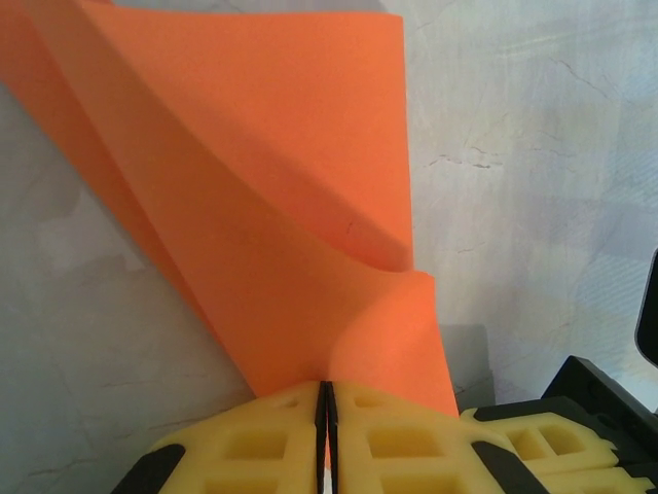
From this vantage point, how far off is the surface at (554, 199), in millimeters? 168mm
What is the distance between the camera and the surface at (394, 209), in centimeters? 9.8cm
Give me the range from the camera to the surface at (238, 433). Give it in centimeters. 6.9cm
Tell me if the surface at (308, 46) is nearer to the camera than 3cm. No
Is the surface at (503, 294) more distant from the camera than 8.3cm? Yes
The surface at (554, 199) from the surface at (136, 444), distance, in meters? 0.172m
